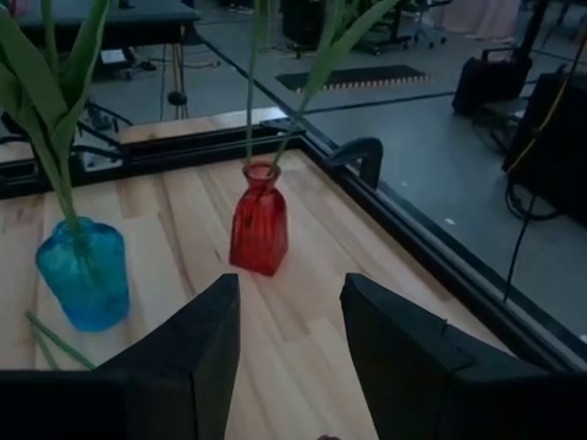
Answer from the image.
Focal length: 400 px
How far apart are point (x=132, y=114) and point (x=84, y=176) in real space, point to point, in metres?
2.415 metres
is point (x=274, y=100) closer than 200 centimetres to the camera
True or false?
false
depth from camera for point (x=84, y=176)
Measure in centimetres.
52.3 centimetres
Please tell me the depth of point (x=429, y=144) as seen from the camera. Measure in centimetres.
262.6 centimetres
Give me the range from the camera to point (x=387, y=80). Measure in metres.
3.580 metres
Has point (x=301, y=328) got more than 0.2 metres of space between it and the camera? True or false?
true
